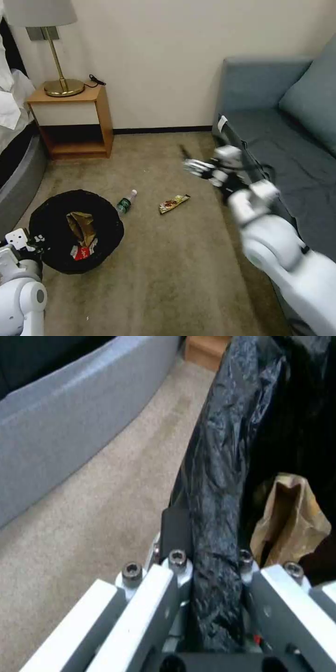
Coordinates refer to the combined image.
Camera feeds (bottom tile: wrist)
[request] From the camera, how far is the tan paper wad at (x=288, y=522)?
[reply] 20.2 centimetres.
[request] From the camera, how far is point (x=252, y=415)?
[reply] 11.6 centimetres.
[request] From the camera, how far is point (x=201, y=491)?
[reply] 10.4 centimetres.
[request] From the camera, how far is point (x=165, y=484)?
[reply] 61.6 centimetres.
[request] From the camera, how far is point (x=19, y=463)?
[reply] 46.3 centimetres.
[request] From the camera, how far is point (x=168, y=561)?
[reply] 9.6 centimetres.
